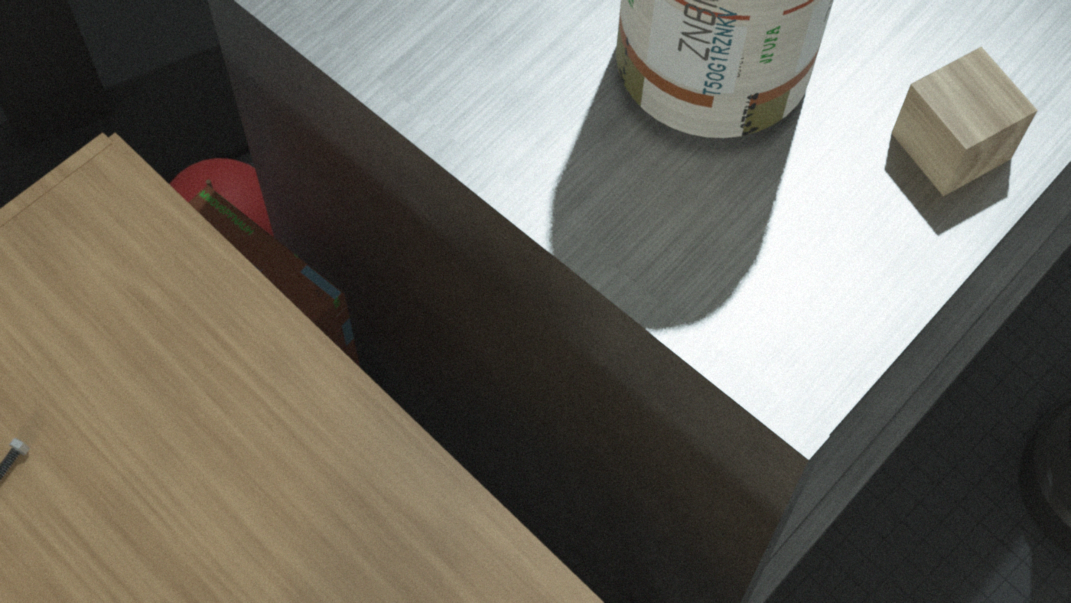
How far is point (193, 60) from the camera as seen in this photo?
92.8cm

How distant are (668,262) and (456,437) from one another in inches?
11.32

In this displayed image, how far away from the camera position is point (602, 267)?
547 mm

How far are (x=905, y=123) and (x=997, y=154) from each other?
0.034 meters

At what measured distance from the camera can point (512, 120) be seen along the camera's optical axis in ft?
1.886

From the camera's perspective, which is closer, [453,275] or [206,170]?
[453,275]

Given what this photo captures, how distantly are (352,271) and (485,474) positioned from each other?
14.7 centimetres

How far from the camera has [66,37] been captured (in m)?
0.838

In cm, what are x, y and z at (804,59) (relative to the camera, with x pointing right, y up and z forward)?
(9.3, 8.4, 54.1)

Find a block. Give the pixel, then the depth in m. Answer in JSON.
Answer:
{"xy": [962, 120], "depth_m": 0.540}

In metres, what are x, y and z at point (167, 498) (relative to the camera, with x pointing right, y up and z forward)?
(-0.125, -0.067, 0.528)

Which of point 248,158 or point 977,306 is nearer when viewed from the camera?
point 977,306

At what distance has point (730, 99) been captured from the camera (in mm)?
544

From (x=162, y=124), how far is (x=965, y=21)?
49.2 cm

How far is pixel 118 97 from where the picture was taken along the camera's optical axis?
916 millimetres

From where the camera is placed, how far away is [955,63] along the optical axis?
1.807 feet

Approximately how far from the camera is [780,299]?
543mm

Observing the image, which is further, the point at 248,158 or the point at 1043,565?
the point at 248,158
